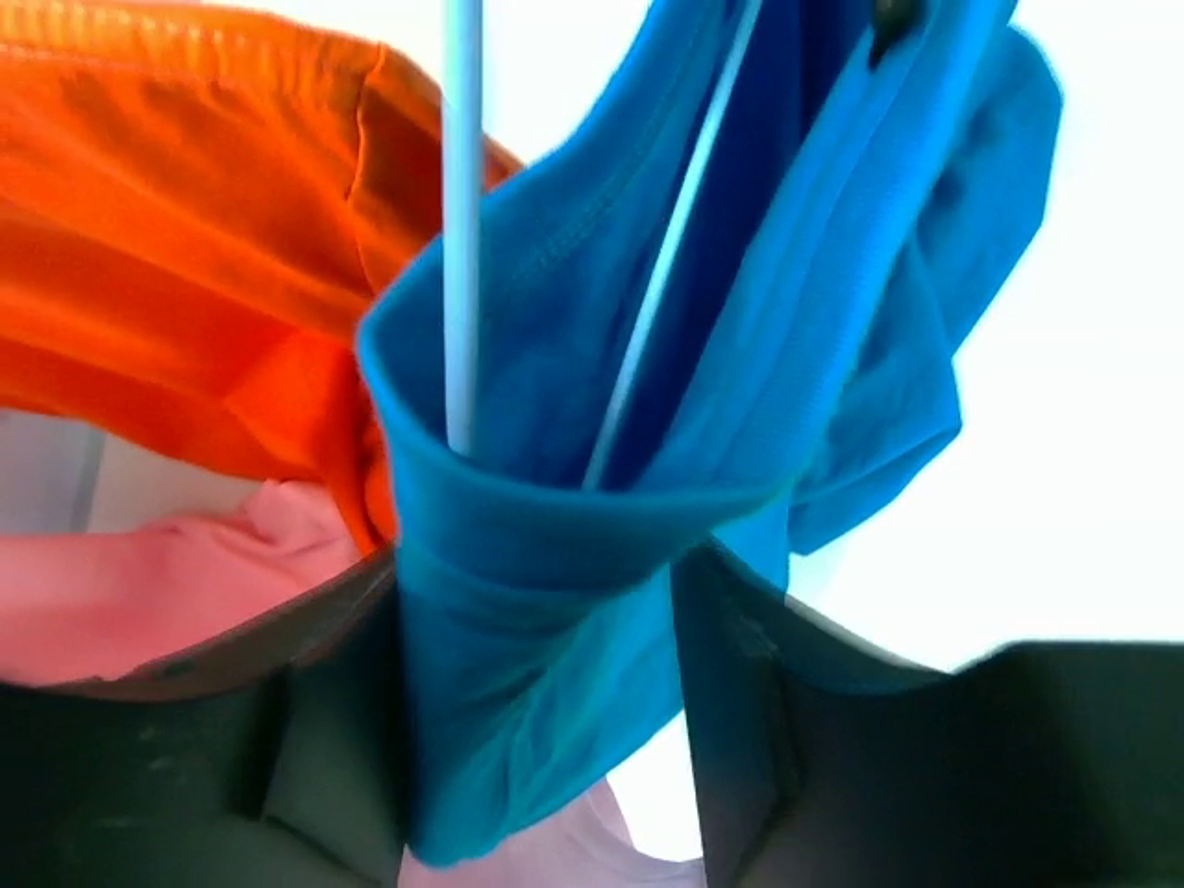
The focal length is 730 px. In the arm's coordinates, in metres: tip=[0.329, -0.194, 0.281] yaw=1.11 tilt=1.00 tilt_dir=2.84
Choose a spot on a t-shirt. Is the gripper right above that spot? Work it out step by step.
T-shirt: at (537, 611)
Going straight down, the gripper lands at: (558, 537)
Offset right in the image ≈ 0.008 m, after correcting for the viewing angle (in raw pixels, the point is left of the landing spot)
Offset up in the image ≈ -0.010 m
Image right, in the arm's axes = (cos(yaw), sin(yaw)) = (cos(1.11), sin(1.11)) = (0.445, 0.896)
Image up, in the arm's axes = (-sin(yaw), cos(yaw)) = (-0.896, 0.445)
Move = offset right · image right + offset up · image up = 0.008 · (0.445, 0.896) + (-0.010) · (-0.896, 0.445) = (0.013, 0.003) m
Goal = tip + move = (0.329, -0.194) + (0.013, 0.003) = (0.342, -0.191) m
Length of the move = √(0.013² + 0.003²) = 0.013 m
Lined up (within 0.02 m)? 0.013 < 0.02, so yes
